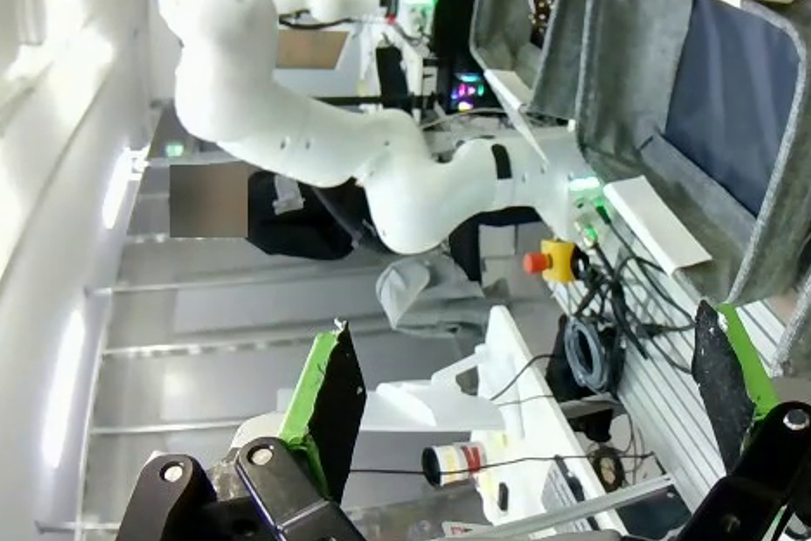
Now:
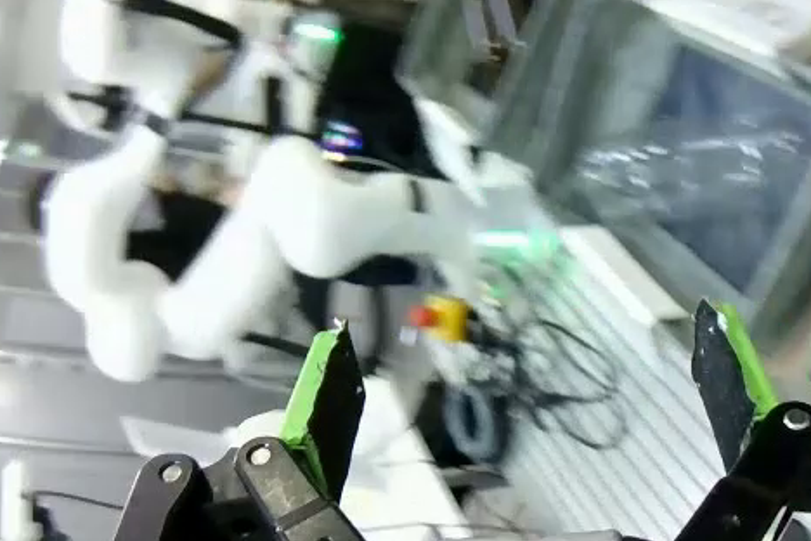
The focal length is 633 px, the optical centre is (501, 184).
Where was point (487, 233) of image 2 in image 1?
[574, 180]
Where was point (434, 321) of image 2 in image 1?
[543, 265]
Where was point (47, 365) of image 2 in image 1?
[218, 349]
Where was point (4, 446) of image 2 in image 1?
[181, 432]
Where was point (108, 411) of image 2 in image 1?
[273, 384]
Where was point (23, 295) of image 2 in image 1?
[185, 288]
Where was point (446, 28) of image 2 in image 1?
out of view
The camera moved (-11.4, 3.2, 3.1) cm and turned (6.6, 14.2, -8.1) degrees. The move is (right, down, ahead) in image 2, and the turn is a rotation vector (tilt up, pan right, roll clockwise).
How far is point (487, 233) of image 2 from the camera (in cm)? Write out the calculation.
Match in image 1: (574, 180)
Lens distortion: small
With the camera's turn undone = (574, 180) rotated by (-6.6, -14.2, 8.1) degrees = (411, 253)
Disparity in x = 411 − 487 = -76 px
Pixels from centre = 411 − 501 = -90 px
Depth = (focal length × move right − pixels from centre × move ahead) ÷ disparity = (633 × (-11.4) − (-90) × 3.1) ÷ (-76) = (-7216.2 − (-279)) ÷ (-76) = -6937.2 ÷ (-76) = 91.3 cm
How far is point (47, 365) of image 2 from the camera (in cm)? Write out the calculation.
Match in image 1: (218, 349)
Lens distortion: too large to triangulate
Estimated depth ≈ 264.4 cm
